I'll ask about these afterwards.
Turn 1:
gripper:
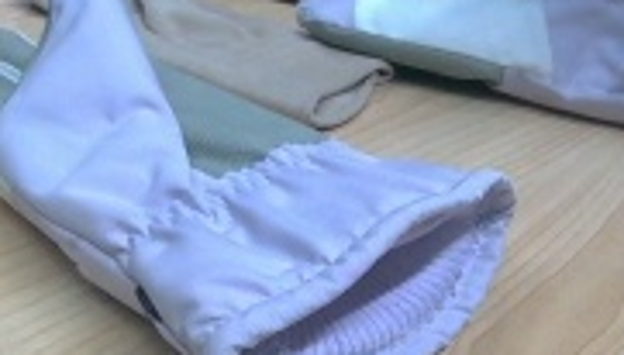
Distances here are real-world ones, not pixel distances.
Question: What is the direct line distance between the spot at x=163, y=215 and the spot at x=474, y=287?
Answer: 8.8 cm.

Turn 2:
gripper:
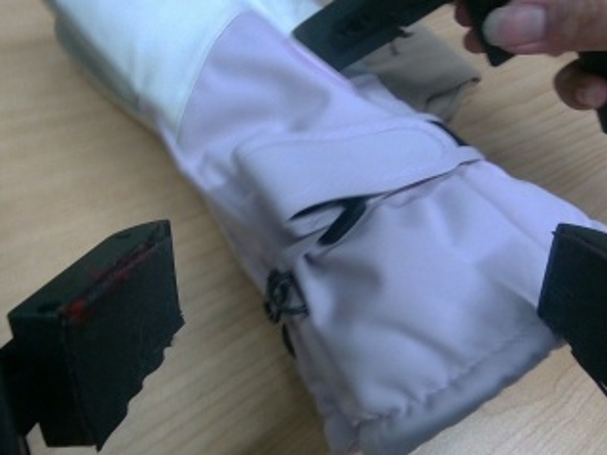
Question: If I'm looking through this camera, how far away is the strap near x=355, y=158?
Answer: 11.6 cm.

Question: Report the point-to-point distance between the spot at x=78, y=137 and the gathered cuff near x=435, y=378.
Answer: 17.8 cm.

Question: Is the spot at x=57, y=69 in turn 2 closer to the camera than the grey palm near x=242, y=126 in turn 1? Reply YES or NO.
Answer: YES.

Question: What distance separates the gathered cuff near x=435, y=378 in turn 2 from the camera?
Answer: 9.9 cm.

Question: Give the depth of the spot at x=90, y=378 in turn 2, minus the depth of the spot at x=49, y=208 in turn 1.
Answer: -13.5 cm.

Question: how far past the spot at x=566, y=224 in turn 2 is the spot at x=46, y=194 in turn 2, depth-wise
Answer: 8.1 cm.

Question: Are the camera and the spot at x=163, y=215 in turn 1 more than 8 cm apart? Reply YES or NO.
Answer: YES.

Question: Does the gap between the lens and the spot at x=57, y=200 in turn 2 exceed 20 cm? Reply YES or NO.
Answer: NO.

